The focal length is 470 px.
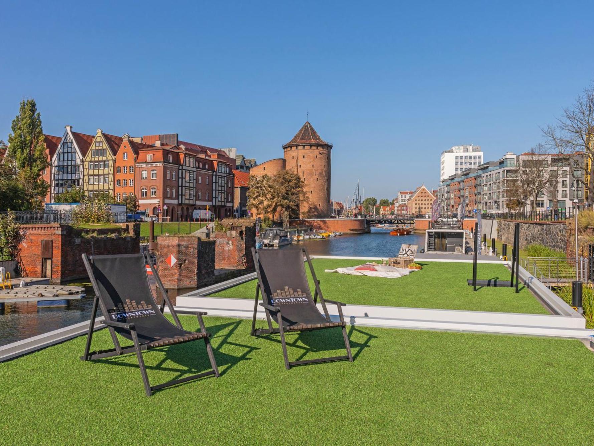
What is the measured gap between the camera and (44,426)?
3.83 meters

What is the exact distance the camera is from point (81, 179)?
6201 cm

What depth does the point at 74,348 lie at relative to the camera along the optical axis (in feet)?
19.8

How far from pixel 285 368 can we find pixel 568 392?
9.47 ft

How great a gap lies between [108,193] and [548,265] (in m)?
52.3

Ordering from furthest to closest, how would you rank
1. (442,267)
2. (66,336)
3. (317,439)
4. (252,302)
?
(442,267)
(252,302)
(66,336)
(317,439)

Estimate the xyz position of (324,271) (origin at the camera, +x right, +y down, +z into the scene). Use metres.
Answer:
(0.82, 1.44, 14.02)

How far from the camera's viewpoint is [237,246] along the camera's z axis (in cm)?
1973

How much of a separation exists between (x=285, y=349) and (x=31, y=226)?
2225 centimetres

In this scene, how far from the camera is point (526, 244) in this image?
3327 centimetres

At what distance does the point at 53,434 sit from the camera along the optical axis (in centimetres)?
370

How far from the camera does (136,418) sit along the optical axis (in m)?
3.98

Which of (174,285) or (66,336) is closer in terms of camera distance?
(66,336)

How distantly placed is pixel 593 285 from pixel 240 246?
41.5ft

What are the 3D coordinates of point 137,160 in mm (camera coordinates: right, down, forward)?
(-20717, -8144, 61061)

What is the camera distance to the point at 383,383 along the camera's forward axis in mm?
4827

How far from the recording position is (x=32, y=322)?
1454 cm

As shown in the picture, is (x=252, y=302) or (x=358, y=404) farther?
(x=252, y=302)

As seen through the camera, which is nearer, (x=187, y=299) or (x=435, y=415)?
(x=435, y=415)

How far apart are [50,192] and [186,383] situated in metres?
66.9

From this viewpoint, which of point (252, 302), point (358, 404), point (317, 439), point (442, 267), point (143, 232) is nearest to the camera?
point (317, 439)

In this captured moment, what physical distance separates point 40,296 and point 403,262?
529 inches

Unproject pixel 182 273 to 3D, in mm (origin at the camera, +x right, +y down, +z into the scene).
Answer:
(-3824, 1700, 15735)
